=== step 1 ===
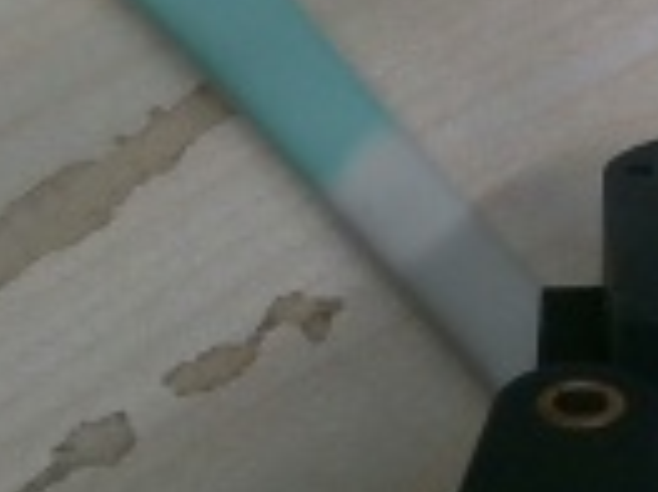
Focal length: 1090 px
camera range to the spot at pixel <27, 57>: 131 millimeters
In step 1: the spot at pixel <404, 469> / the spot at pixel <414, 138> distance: 35 millimeters
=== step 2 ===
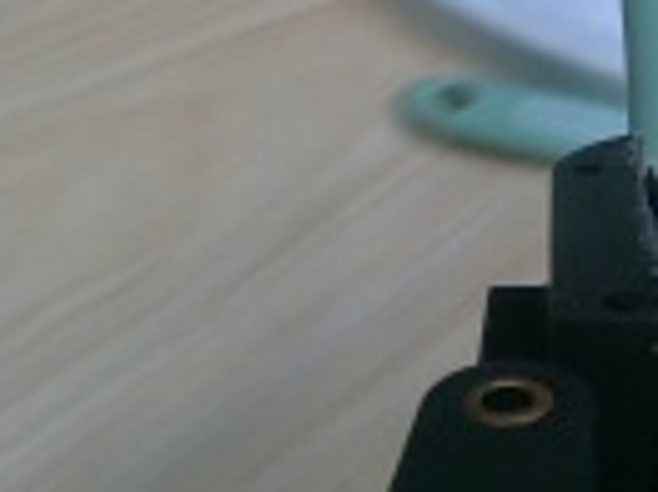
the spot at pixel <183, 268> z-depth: 196 millimeters
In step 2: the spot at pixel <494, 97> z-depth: 207 millimeters
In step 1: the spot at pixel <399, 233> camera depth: 118 millimeters
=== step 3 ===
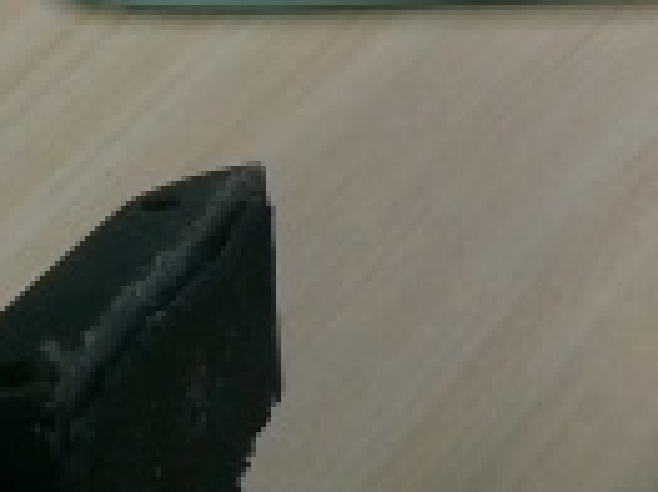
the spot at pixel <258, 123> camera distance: 162 millimeters
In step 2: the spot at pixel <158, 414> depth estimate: 184 millimeters
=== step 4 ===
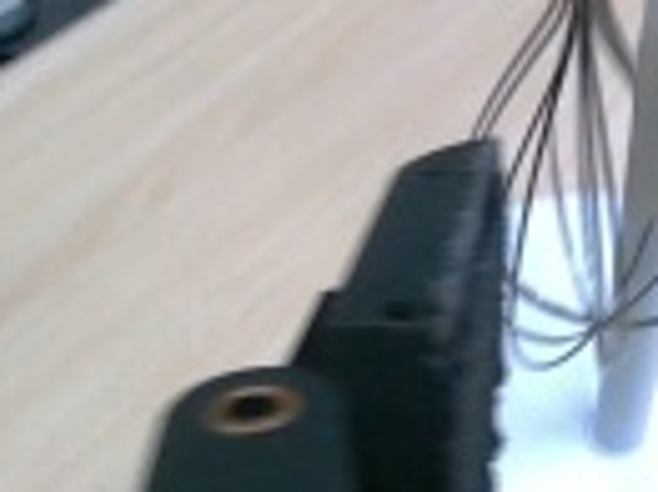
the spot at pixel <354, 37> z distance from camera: 531 millimeters
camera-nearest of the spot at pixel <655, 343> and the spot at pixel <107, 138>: The spot at pixel <655, 343>
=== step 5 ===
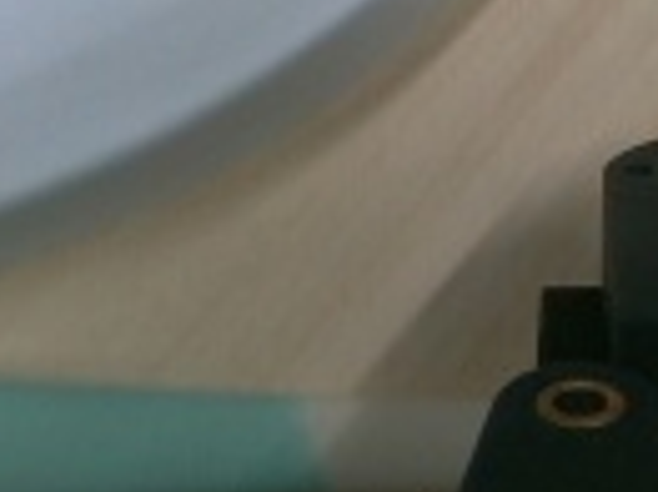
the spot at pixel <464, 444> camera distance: 103 millimeters
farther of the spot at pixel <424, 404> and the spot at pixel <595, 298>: The spot at pixel <424, 404>
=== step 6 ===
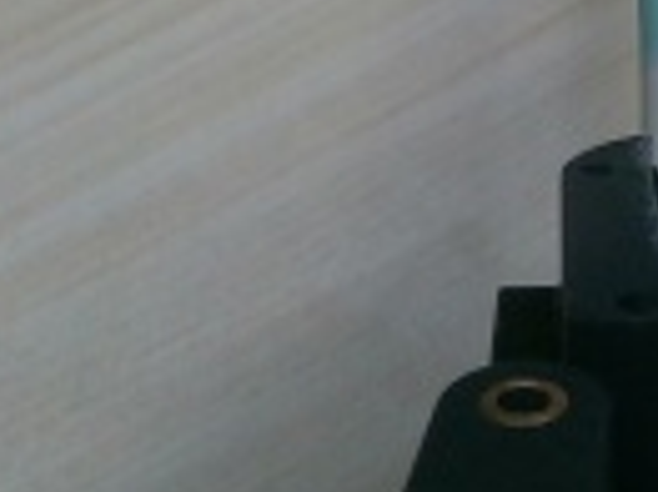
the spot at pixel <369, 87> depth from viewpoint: 164 millimeters
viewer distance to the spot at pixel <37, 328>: 157 millimeters
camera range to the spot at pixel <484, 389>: 75 millimeters
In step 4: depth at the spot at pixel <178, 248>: 478 millimeters
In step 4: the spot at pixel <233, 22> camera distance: 549 millimeters
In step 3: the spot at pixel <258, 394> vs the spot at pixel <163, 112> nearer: The spot at pixel <258, 394>
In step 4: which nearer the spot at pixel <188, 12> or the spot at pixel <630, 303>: The spot at pixel <630, 303>
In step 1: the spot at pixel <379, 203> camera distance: 119 millimeters
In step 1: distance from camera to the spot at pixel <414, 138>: 120 millimeters
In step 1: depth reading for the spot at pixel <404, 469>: 113 millimeters
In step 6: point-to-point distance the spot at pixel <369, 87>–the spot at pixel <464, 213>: 25 millimeters
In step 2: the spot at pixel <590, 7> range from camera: 216 millimeters
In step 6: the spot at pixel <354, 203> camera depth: 158 millimeters
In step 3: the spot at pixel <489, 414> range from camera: 140 millimeters
